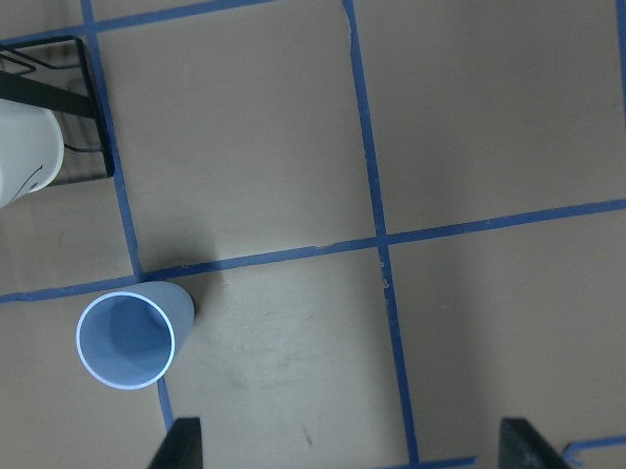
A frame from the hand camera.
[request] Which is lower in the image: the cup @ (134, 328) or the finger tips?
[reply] The finger tips
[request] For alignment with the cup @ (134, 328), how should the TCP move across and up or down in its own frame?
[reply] 0.180 m to the left, then 0.046 m down
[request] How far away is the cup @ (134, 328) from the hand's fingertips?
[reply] About 0.355 m
